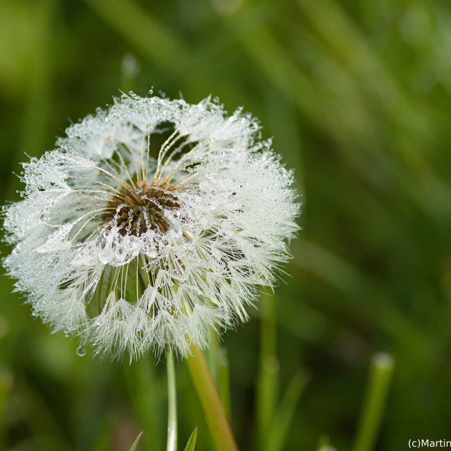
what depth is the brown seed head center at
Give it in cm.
Estimated at 12.1cm.
